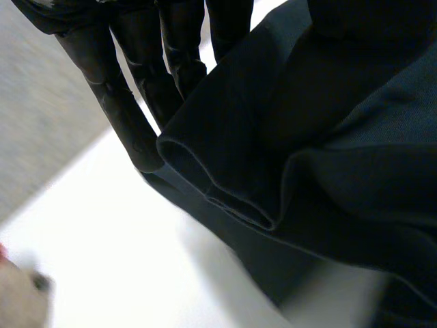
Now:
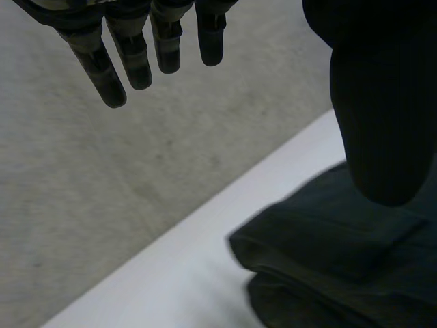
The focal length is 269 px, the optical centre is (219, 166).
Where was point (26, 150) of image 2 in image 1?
out of view
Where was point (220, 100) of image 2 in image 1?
out of view
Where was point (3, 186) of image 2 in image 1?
out of view
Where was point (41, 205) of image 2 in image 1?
[30, 64]
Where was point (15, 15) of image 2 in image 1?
out of view
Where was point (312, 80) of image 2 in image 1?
out of view
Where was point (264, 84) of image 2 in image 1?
out of view
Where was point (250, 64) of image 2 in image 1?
out of view
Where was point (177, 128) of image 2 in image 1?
out of view
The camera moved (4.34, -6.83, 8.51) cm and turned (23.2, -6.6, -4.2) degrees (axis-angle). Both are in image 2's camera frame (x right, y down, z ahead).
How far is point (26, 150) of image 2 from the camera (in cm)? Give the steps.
In image 1: out of view, so can't triangulate
Depth by eye ≈ 49.8 cm
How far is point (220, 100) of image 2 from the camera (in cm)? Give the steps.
In image 1: out of view, so can't triangulate
Depth by eye ≈ 68.3 cm
